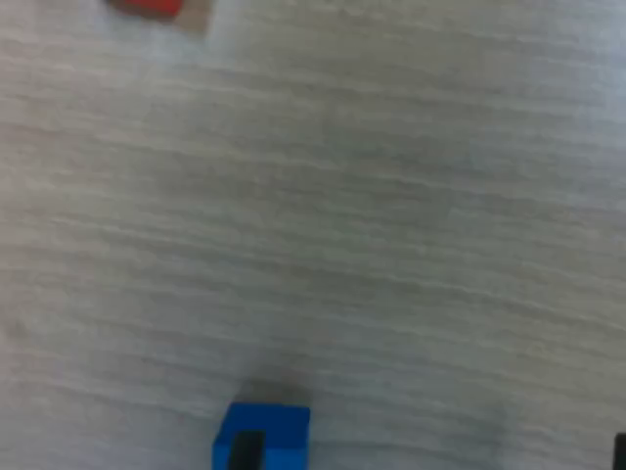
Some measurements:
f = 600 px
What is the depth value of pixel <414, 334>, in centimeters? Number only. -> 18.1
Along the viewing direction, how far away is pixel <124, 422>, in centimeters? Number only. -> 19.5
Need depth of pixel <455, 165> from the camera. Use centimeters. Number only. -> 17.0
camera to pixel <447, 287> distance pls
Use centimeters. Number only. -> 17.7
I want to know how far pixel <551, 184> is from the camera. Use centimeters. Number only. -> 16.9
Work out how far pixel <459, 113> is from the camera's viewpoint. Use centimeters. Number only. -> 16.7
